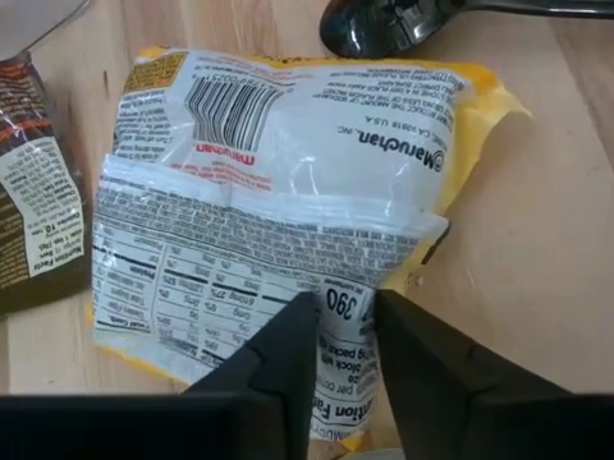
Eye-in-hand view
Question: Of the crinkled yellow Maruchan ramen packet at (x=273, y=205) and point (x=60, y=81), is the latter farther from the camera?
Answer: yep

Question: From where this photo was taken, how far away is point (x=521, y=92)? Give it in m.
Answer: Depth: 0.128 m.

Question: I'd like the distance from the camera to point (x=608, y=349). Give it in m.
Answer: The camera is 0.108 m from point (x=608, y=349).

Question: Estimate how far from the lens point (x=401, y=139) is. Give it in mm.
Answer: Approximately 102 mm.

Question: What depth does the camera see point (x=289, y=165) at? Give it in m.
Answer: Around 0.109 m.

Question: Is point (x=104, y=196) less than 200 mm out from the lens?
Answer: yep

